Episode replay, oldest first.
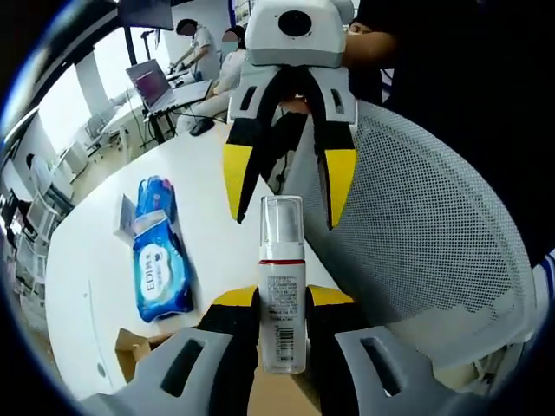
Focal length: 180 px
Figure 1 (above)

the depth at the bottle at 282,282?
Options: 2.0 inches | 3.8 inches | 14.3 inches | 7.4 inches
3.8 inches
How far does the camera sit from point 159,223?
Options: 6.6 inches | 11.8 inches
11.8 inches
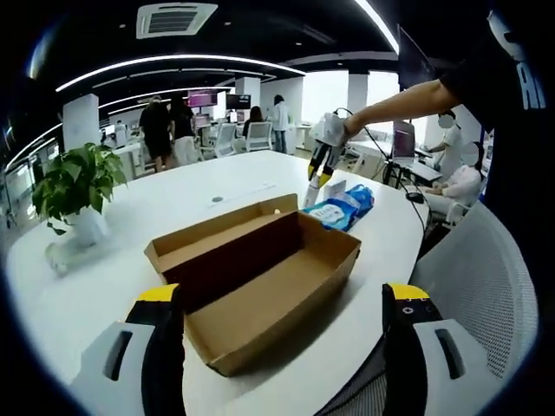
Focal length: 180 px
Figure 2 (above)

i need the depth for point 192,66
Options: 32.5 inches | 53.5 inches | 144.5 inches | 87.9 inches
144.5 inches
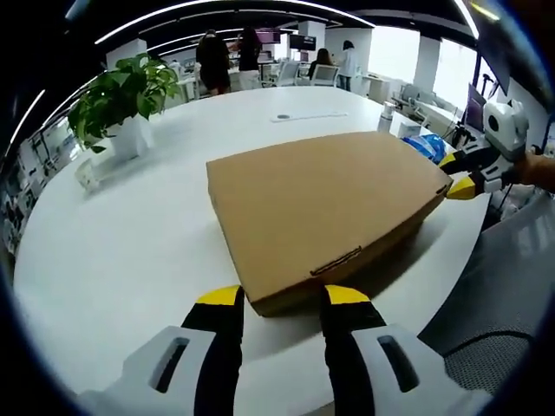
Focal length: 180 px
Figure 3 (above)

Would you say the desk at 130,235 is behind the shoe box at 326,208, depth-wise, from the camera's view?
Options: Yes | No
Yes
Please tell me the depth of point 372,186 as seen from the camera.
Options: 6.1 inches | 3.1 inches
6.1 inches
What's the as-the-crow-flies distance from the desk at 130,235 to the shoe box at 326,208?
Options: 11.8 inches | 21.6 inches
11.8 inches
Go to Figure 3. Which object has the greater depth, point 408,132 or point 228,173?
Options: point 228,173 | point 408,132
point 408,132
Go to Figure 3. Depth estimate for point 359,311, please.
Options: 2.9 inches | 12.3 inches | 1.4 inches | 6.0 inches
2.9 inches
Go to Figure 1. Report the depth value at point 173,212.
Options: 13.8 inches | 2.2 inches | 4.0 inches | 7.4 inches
13.8 inches
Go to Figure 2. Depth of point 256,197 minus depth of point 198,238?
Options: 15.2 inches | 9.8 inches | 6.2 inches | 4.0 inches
9.8 inches
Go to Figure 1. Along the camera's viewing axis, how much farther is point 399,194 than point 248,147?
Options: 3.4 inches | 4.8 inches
3.4 inches
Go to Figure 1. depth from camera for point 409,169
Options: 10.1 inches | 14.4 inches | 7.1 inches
7.1 inches
